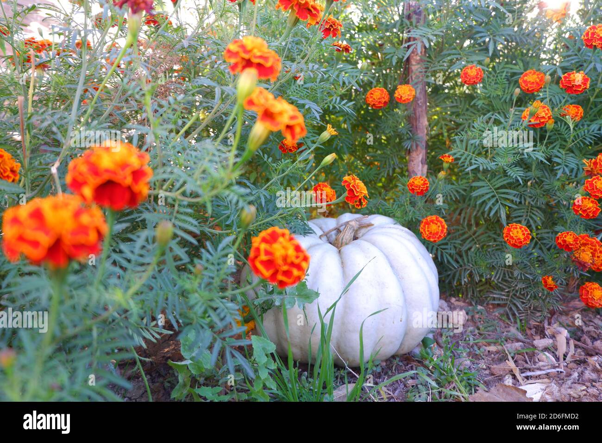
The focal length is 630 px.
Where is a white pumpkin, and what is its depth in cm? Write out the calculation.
Location: (366, 294)
Opposite edges: (276, 345), (424, 248)
Size in pixels = √((424 - 276)² + (345 - 248)²) = 177 px
True size ≈ 21.0 cm
Distance from the camera = focal length · true size / size in pixels = 630 · 21.0 / 177 = 74.7 cm
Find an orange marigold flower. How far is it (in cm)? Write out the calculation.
Location: (110, 175)
Opposite edges: (66, 174), (152, 176)
Size in pixels = √((152 - 66)² + (176 - 174)²) = 86 px
True size ≈ 5.5 cm
Distance from the camera = focal length · true size / size in pixels = 630 · 5.5 / 86 = 40.3 cm
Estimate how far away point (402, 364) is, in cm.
77.2
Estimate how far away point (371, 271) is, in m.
0.739
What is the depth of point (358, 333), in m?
0.714
